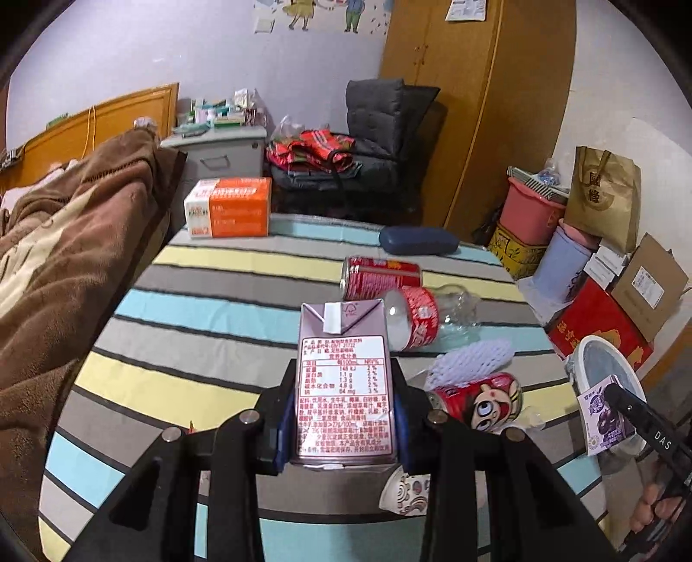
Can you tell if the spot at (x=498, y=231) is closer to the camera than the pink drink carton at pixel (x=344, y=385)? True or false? False.
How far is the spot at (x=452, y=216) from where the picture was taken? I'd say 88.4 cm.
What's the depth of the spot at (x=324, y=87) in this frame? It's 106.7 cm away.
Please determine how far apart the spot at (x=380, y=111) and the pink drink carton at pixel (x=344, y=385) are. It comes to 91.0 cm.
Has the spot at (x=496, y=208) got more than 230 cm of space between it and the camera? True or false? False.
